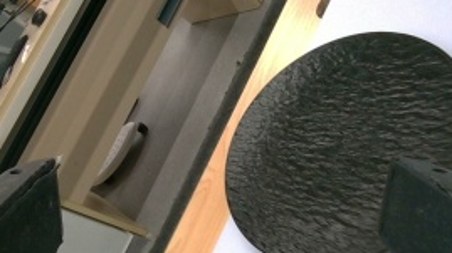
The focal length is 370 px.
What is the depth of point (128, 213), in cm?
168.4
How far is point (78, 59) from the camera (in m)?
1.267
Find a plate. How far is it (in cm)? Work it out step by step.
Pixel: (350, 144)
Edges: (251, 240), (443, 52)
Span in the image = sqrt((443 - 251)**2 + (240 - 52)**2) = 269 px
Actual span ~ 19.9 cm
Depth = focal length * actual span / span in the image = 370 * 19.9 / 269 = 27.4 cm
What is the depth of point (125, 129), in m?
1.867
